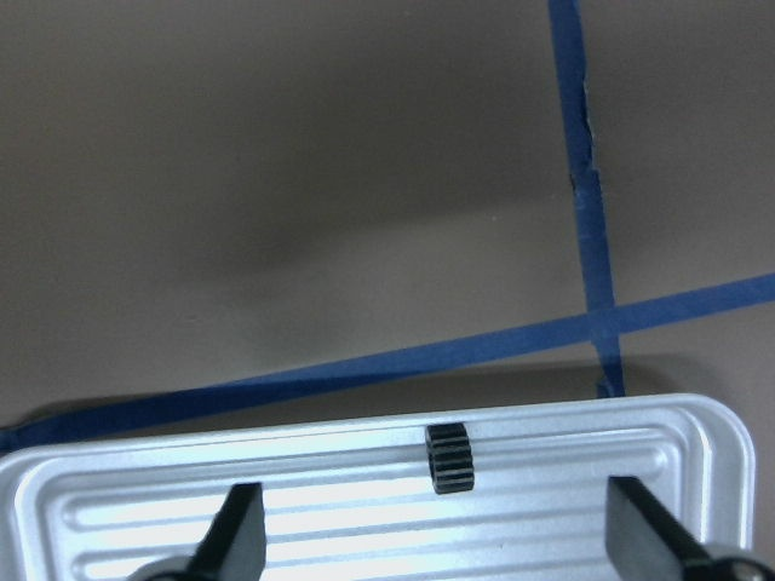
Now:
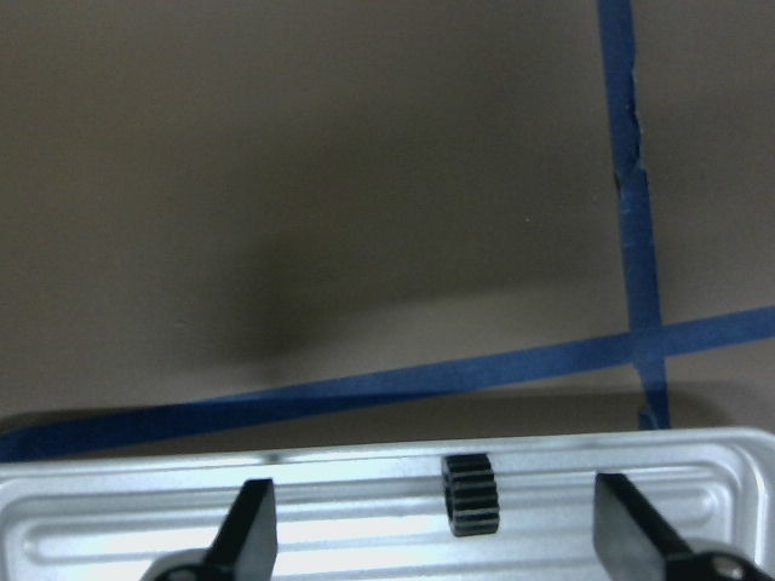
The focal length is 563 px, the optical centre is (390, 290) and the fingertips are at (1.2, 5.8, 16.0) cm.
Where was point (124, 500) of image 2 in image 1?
[149, 474]
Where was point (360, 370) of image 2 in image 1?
[351, 354]
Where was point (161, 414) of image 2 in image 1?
[179, 398]
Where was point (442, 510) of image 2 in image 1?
[426, 472]
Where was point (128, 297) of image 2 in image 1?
[143, 297]
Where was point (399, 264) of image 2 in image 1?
[381, 260]
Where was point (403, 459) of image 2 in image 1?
[391, 430]
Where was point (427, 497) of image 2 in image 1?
[413, 462]
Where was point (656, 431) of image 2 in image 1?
[612, 399]
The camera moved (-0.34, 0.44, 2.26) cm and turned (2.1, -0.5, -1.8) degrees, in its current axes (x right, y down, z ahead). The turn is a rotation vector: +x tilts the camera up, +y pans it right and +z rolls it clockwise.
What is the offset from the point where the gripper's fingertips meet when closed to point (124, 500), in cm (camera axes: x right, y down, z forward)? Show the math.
Same point in image 1: (149, 474)
Lens distortion: small
Corrected for the turn = (149, 474) rotated by (-2.1, 0.5, 1.8) degrees = (146, 489)
Shift in x = 146 - 124 = 22 px
Pixels from centre = 146 - 390 = -244 px
Depth = (focal length × move right - pixels from centre × move ahead) / shift = (563 × (-0.34) - (-244) × 2.26) / 22 = (-191.42 - (-551.44)) / 22 = 360.02 / 22 = 16.4 cm
Right of the camera = (x - centre x) × depth / focal length = (124 - 390) × 16.4 / 563 = -7.7 cm
Down from the camera = (y - centre y) × depth / focal length = (500 - 290) × 16.4 / 563 = 6.1 cm
Offset = (right, down, depth) - fingertips = (-7.7, 6.1, 16.4) - (1.2, 5.8, 16.0) = (-8.9, 0.3, 0.4) cm
Between the fingers? no
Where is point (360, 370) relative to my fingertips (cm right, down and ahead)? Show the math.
Same point in image 1: (351, 354)
Lens distortion: small
Corrected for the turn = (351, 354) rotated by (-2.1, 0.5, 1.8) degrees = (353, 374)
Shift in x = 353 - 360 = -7 px, too small to triangulate
Depth by eye ≈ 16.6 cm
Right of the camera = (x - centre x) × depth / focal length = (360 - 390) × 16.6 / 563 = -0.9 cm
Down from the camera = (y - centre y) × depth / focal length = (370 - 290) × 16.6 / 563 = 2.4 cm
Offset = (right, down, depth) - fingertips = (-0.9, 2.4, 16.6) - (1.2, 5.8, 16.0) = (-2.1, -3.4, 0.6) cm
Between the fingers? no
